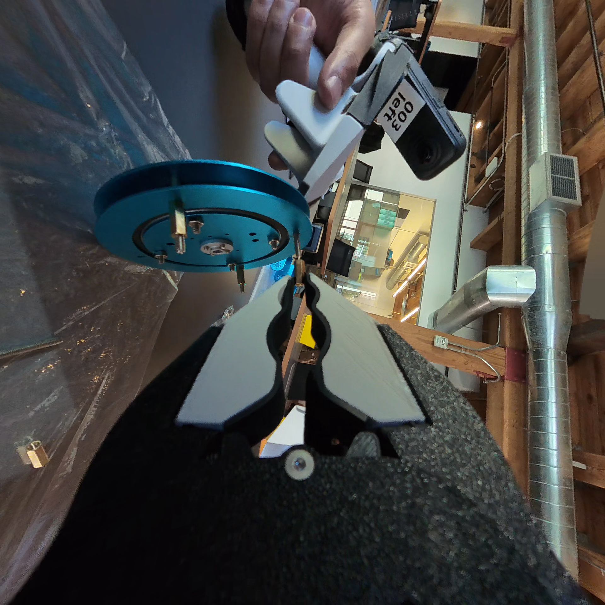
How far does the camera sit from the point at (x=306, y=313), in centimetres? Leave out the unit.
157.4

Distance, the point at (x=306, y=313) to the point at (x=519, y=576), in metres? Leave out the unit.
1.536

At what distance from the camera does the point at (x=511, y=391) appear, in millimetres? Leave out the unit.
2539

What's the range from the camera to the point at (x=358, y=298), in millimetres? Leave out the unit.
4978

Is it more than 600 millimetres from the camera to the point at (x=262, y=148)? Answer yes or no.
No.

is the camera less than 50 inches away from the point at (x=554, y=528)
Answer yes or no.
No.

